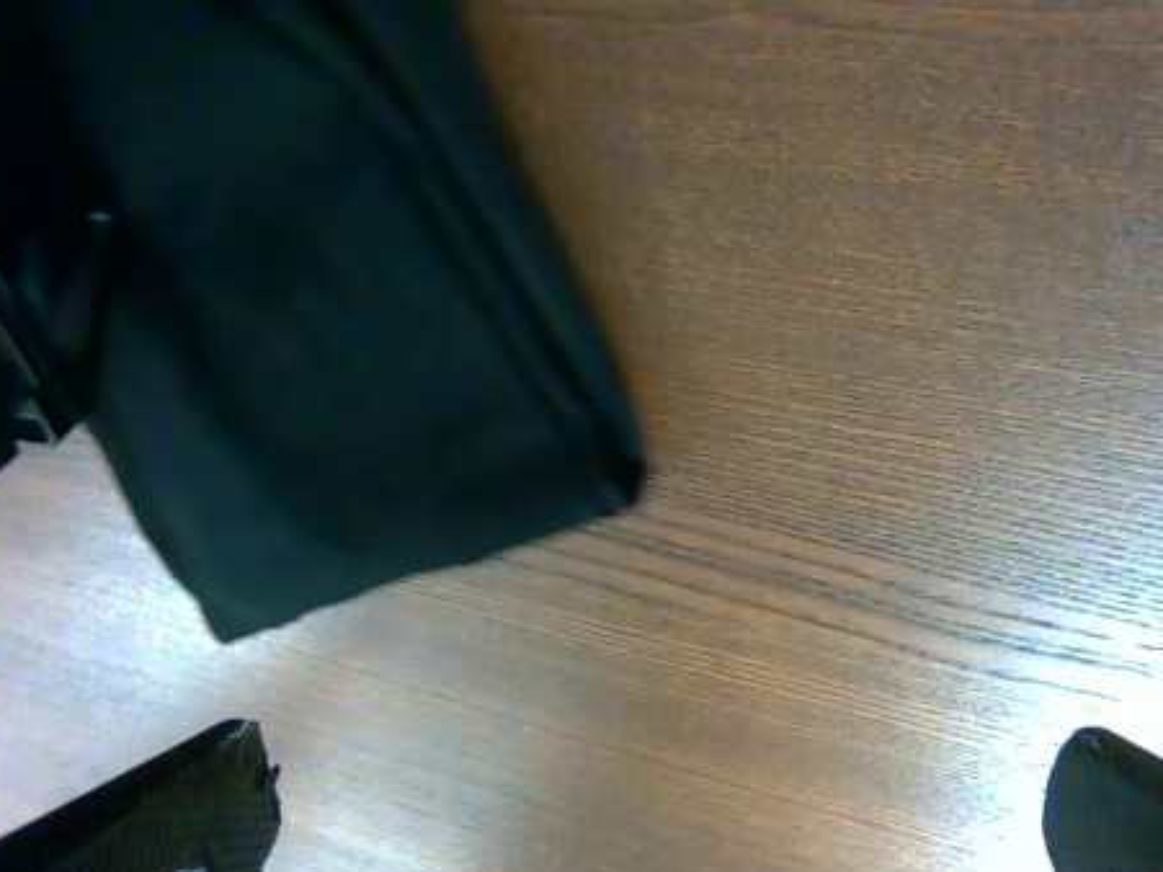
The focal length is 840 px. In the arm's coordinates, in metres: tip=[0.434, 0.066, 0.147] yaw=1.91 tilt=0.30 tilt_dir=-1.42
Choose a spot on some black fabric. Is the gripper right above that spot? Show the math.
Black fabric: at (362, 424)
Going straight down, the gripper lands at: (826, 392)
Gap right in the picture: about -0.153 m
Gap up in the picture: about -0.025 m
Picture right, in the arm's axes = (cos(yaw), sin(yaw)) = (cos(1.91), sin(1.91)) = (-0.333, 0.943)
Picture up, in the arm's axes = (-sin(yaw), cos(yaw)) = (-0.943, -0.333)
Move = gap right * picture right + gap up * picture up = -0.153 * (-0.333, 0.943) + (-0.025) * (-0.943, -0.333) = (0.075, -0.136) m
Goal = tip + move = (0.434, 0.066) + (0.075, -0.136) = (0.509, -0.070) m
Distance to move = sqrt(0.075^2 + (-0.136)^2) = 0.155 m
Lined up (within 0.02 m)? 0.155 >= 0.02, so no
